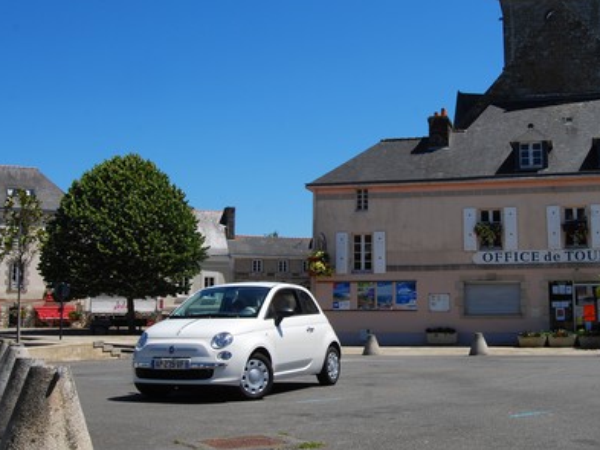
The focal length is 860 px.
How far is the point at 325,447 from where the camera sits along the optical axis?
6.78 meters

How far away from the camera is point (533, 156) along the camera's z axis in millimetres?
32700

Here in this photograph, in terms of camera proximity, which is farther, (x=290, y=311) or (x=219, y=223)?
(x=219, y=223)

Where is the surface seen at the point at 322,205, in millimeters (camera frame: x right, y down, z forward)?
(929, -802, 34611)

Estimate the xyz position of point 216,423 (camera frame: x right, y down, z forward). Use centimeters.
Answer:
(-78, 186, 822)

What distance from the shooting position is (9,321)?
51.7 metres

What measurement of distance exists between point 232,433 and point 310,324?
13.8ft

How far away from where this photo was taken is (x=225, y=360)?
996 cm

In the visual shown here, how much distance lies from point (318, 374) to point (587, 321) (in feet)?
71.0

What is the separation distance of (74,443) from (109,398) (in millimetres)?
5296

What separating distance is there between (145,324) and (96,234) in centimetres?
1066

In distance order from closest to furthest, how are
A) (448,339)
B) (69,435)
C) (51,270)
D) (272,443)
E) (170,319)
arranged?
(69,435) < (272,443) < (170,319) < (448,339) < (51,270)

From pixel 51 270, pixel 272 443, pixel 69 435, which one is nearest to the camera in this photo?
pixel 69 435

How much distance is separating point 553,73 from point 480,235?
1101 cm

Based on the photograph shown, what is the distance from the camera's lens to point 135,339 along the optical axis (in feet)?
116

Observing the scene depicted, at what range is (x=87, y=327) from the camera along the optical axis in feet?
164

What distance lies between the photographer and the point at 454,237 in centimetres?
3286

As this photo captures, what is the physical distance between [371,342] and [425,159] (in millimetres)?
10847

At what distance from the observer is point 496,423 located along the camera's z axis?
8058 millimetres

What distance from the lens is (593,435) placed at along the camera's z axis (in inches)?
286

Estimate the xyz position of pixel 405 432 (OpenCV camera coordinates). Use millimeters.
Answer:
(930, 1826, 7594)

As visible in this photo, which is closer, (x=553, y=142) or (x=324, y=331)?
(x=324, y=331)

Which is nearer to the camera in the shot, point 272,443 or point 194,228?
point 272,443
